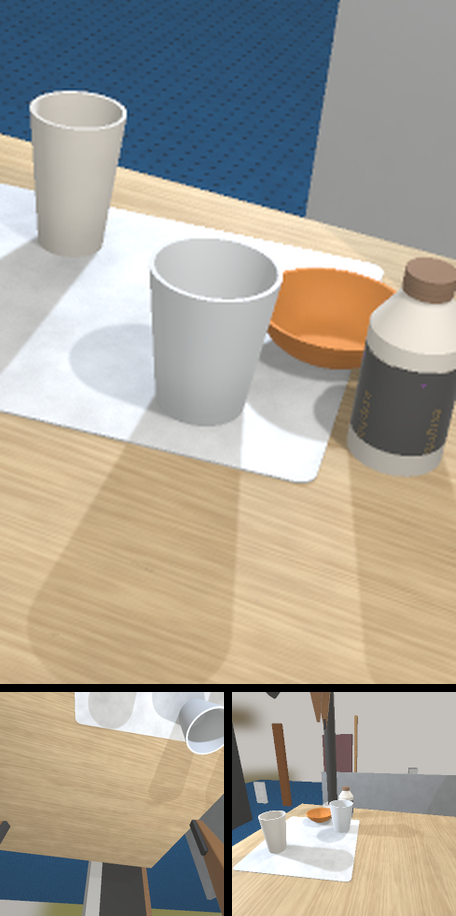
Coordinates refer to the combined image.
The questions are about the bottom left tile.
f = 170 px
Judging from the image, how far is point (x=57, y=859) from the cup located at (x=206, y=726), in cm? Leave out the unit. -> 252.1
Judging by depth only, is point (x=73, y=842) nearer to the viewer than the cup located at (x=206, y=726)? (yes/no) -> no
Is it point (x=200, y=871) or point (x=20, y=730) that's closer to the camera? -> point (x=20, y=730)
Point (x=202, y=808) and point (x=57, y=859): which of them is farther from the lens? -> point (x=57, y=859)
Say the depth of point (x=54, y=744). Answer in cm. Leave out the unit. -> 39.4
